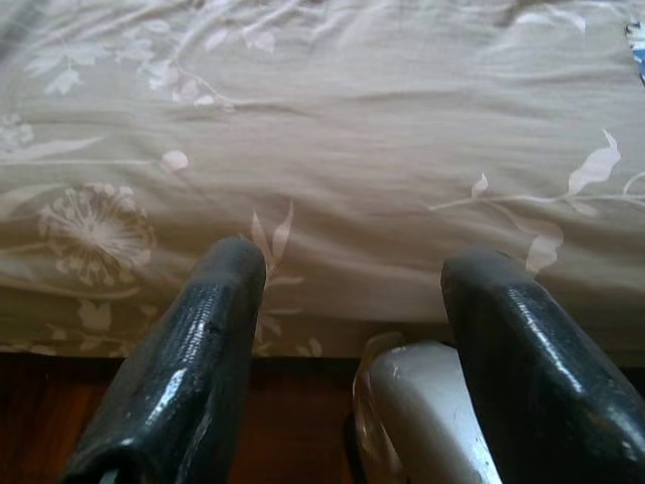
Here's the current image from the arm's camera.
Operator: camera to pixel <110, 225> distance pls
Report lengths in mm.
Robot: 305 millimeters
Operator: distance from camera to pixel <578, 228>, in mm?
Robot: 281 millimeters
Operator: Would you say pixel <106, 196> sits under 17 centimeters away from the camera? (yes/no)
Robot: no
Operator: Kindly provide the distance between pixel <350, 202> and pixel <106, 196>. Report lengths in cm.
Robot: 18.5 centimeters
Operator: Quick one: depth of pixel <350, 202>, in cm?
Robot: 29.5 centimeters
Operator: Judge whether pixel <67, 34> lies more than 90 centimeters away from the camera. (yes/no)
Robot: no
